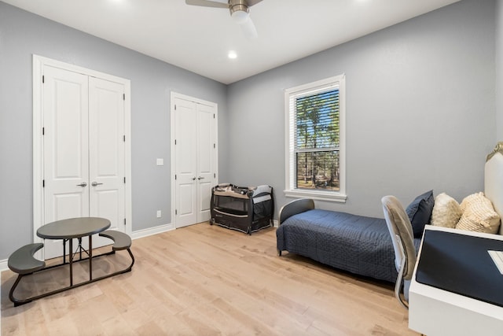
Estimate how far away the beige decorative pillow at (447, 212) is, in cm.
205.1
